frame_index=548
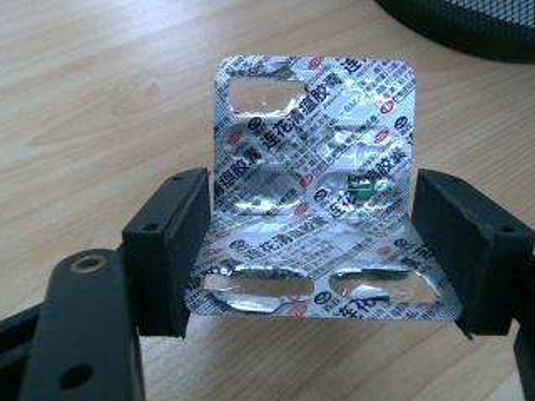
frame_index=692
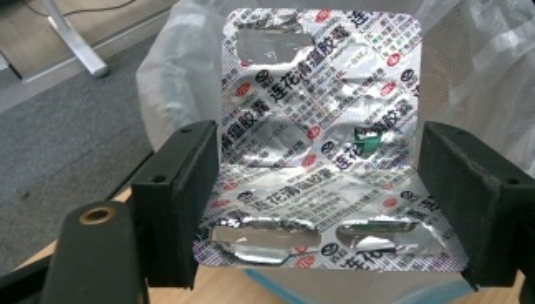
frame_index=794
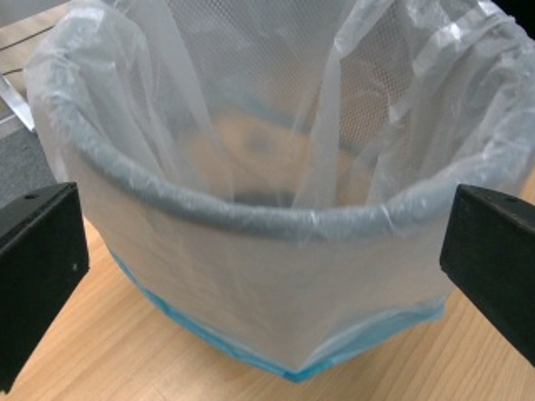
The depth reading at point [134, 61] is 22 cm.
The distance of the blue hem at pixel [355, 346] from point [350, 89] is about 19 cm.
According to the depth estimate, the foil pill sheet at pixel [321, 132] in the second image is 13 cm from the camera.
